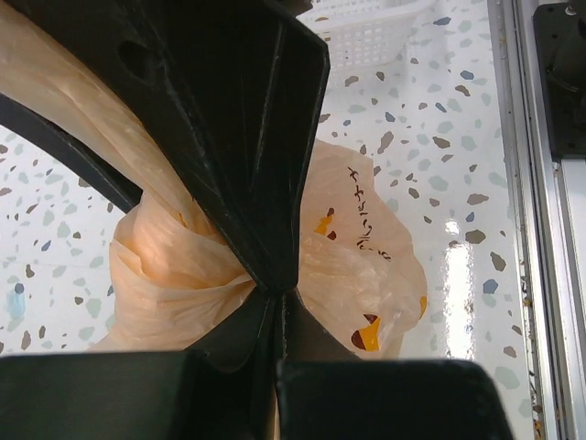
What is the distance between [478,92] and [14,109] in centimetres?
43.6

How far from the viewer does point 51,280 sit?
16.58 inches

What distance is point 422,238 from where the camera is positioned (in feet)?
1.18

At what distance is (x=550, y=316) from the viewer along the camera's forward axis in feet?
1.03

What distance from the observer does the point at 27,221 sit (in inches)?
18.05

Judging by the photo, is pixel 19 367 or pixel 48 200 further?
pixel 48 200

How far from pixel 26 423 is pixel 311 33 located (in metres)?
0.11

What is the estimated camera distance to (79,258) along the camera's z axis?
425 mm

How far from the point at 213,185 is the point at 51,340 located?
0.42 meters

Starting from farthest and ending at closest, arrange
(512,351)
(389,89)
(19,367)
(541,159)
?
(389,89) > (541,159) > (512,351) > (19,367)

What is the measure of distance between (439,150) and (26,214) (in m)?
0.52

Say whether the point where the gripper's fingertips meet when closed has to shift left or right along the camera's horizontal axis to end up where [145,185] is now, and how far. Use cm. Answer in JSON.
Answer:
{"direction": "left", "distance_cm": 3.5}

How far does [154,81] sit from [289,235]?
0.06m

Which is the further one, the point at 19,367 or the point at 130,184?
the point at 130,184

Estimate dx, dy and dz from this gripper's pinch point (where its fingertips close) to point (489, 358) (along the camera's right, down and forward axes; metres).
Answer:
(0.177, 0.096, 0.165)

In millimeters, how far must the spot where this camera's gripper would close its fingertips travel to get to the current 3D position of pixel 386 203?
257

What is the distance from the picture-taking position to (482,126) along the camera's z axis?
1.278ft

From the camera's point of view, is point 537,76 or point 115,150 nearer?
point 115,150

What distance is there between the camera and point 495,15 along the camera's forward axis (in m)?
0.44

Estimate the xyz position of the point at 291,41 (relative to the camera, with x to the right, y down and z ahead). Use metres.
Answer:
(-0.002, -0.052, 0.102)

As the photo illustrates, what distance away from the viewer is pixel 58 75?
0.07m

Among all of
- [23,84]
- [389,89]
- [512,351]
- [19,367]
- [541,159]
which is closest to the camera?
[19,367]

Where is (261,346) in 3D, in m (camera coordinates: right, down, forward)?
(-0.008, 0.028, 0.080)

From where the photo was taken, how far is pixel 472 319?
1.069ft

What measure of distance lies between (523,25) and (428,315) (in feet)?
1.20

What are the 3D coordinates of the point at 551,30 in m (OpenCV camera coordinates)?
(0.288, -0.219, 0.403)

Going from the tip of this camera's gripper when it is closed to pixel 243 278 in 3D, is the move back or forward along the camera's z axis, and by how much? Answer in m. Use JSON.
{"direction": "back", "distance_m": 0.025}
